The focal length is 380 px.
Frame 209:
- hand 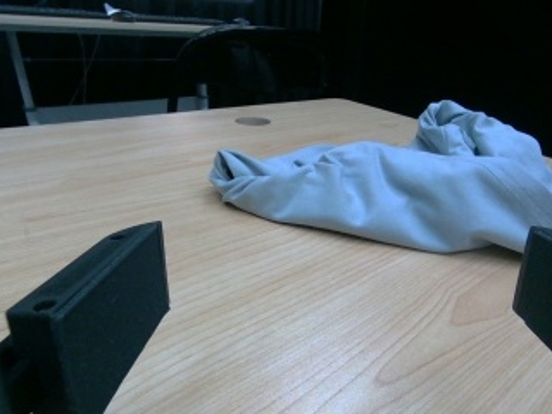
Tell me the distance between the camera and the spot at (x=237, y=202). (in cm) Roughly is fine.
28
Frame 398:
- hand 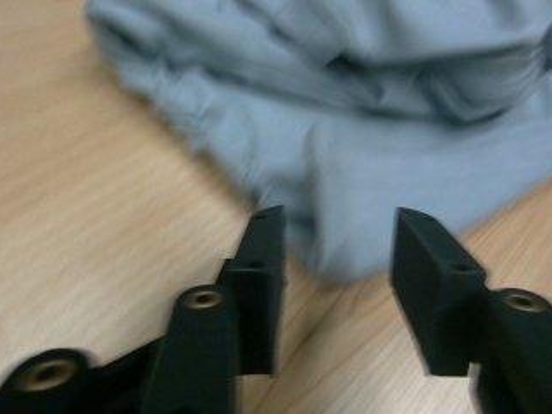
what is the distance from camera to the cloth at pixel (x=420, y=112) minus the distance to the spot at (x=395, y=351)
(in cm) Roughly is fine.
6
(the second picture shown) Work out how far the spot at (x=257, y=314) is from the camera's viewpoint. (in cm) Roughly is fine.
7
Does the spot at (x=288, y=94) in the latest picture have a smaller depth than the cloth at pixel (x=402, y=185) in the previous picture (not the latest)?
yes
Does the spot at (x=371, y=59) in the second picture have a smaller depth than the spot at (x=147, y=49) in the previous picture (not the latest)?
yes
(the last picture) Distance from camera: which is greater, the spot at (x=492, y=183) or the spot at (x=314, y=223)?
spot at (x=492, y=183)
